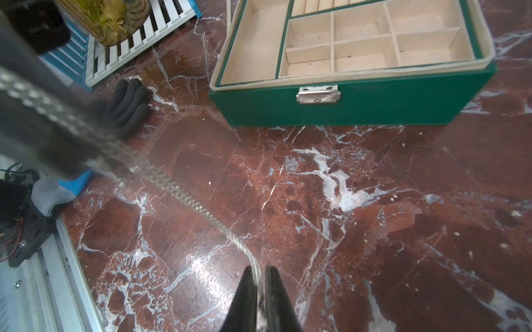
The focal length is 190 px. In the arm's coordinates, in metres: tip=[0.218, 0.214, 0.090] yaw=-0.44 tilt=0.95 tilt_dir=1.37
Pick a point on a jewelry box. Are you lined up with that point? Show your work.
Jewelry box: at (403, 106)
Where the gripper would land if lowered vertically: (290, 269)
Offset right in the picture ~ 0.113 m
Offset up in the picture ~ 0.124 m
Picture right, in the arm's axes = (cos(yaw), sin(yaw)) = (cos(-0.44), sin(-0.44)) = (0.905, -0.426)
Picture up, in the arm's axes = (-sin(yaw), cos(yaw)) = (0.426, 0.905)
Move = offset right * picture right + offset up * picture up = 0.113 * (0.905, -0.426) + 0.124 * (0.426, 0.905) = (0.155, 0.064) m
Target = tip + move = (0.218, 0.214) + (0.155, 0.064) = (0.373, 0.278) m
Length of the move = sqrt(0.155**2 + 0.064**2) = 0.168 m
Lined up (within 0.02 m)? 0.168 >= 0.02, so no
